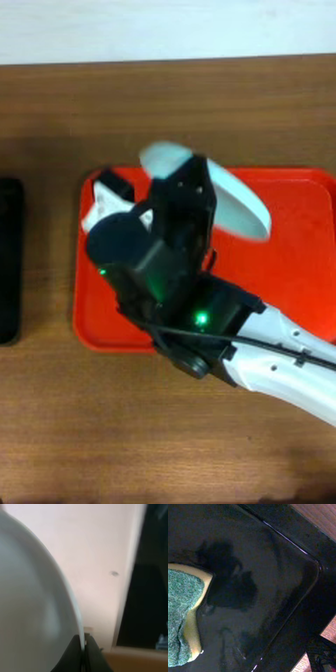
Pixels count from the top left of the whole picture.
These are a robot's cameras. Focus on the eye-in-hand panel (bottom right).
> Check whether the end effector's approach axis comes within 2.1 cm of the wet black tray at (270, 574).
no
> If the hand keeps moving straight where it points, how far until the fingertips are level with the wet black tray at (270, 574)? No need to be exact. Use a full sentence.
In the gripper's forward direction, the gap from the tips to the wet black tray at (270, 574) measures 8 cm.
